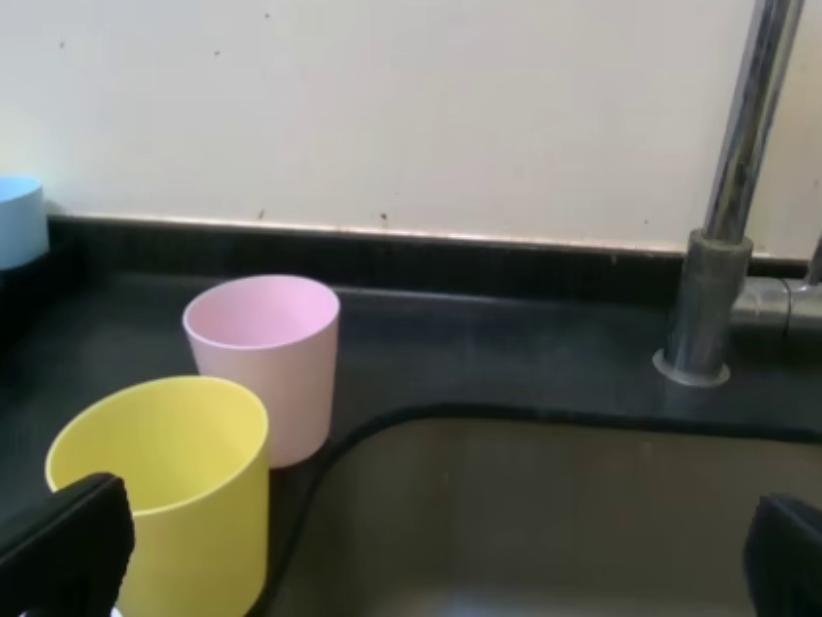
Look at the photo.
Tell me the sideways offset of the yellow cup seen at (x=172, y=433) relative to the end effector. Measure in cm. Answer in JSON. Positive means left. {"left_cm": 11.4}
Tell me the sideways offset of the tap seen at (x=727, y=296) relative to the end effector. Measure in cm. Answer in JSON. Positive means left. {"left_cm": -16.3}
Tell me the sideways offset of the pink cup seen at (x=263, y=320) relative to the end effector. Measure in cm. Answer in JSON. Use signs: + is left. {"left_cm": 10.1}
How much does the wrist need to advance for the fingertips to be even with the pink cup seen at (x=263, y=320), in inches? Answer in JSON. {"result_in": 8.6}
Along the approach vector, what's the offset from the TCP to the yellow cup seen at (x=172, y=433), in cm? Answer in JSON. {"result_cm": 12.8}
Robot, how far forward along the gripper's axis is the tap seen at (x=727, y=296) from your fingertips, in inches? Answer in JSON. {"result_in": 10.4}
